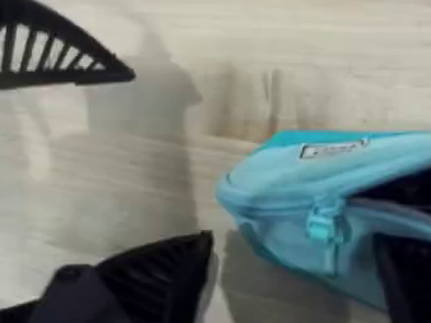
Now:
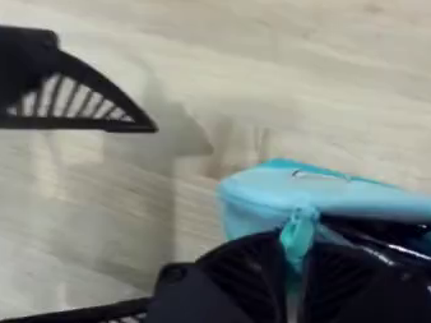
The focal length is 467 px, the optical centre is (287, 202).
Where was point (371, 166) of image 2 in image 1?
[405, 96]
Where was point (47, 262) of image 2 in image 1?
[55, 254]
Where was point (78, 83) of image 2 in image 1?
[33, 29]
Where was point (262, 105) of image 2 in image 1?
[267, 44]
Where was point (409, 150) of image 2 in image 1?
out of view
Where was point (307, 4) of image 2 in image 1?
out of view
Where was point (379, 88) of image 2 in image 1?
[403, 2]
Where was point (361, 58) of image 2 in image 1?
out of view
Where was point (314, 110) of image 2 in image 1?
[329, 40]
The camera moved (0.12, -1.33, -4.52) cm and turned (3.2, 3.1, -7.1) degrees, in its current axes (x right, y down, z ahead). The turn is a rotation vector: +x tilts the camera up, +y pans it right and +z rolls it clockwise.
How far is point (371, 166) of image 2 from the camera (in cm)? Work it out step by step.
Match in image 1: (405, 96)
Lens distortion: small
With the camera's turn undone = (405, 96) rotated by (-3.2, -3.1, 7.1) degrees = (388, 138)
Disparity in y = 138 - 166 = -28 px
Pixels from centre = 138 - 202 = -64 px
Depth = (focal length × move down - pixels from centre × move ahead) / disparity = (467 × (-1.33) - (-64) × (-4.52)) / (-28) = (-621.11 - 289.28) / (-28) = -910.39 / (-28) = 32.5 cm
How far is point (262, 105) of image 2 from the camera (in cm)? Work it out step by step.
Match in image 1: (267, 44)
Lens distortion: small
With the camera's turn undone = (267, 44) rotated by (-3.2, -3.1, 7.1) degrees = (260, 69)
Disparity in y = 69 - 105 = -36 px
Pixels from centre = 69 - 202 = -133 px
Depth = (focal length × move down - pixels from centre × move ahead) / disparity = (467 × (-1.33) - (-133) × (-4.52)) / (-36) = (-621.11 - 601.16) / (-36) = -1222.27 / (-36) = 34.0 cm
